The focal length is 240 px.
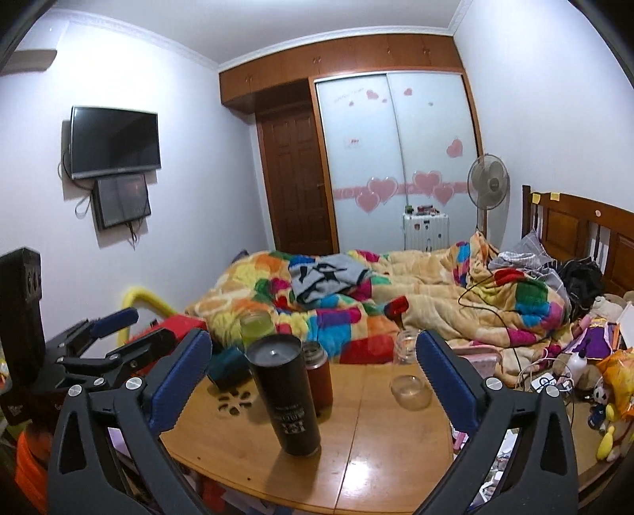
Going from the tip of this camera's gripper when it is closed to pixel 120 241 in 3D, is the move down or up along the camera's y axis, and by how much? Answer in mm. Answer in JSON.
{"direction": "up", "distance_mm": 168}

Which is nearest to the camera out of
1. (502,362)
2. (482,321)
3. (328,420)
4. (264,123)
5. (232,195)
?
(328,420)

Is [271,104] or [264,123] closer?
[271,104]

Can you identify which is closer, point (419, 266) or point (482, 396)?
point (482, 396)

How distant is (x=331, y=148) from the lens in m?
2.145

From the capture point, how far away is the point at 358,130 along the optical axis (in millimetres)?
2018

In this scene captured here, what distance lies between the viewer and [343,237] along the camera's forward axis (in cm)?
240.7

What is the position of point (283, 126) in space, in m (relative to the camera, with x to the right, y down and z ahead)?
(-0.349, -1.710, 2.704)

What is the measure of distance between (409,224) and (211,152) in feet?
6.281

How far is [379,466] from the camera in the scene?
0.253m

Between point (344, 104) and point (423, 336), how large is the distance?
241.9cm

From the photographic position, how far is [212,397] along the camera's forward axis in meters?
0.429

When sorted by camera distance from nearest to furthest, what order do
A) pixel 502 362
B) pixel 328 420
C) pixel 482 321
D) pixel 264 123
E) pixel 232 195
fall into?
pixel 328 420 → pixel 502 362 → pixel 482 321 → pixel 232 195 → pixel 264 123

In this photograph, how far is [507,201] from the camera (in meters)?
1.438

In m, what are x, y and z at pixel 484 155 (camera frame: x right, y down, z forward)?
(1.276, -0.791, 1.340)

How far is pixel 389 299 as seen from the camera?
88.6cm

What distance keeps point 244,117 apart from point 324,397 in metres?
3.230

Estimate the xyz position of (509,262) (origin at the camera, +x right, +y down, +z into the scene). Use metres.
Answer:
(0.718, -0.002, 0.672)

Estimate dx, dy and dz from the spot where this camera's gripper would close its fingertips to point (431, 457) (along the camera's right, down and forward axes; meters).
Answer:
(0.177, 0.252, 0.115)

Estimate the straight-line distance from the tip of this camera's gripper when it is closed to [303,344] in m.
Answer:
0.280

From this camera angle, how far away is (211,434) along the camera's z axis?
0.334 metres

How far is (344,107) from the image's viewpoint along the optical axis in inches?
77.52

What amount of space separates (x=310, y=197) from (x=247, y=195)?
76.2cm

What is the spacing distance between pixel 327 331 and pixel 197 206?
5.645ft

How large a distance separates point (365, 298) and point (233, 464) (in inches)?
29.89

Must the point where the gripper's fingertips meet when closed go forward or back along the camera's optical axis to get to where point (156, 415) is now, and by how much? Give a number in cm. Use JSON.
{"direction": "back", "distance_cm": 6.7}

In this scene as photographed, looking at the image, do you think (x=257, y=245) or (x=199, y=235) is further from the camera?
(x=257, y=245)
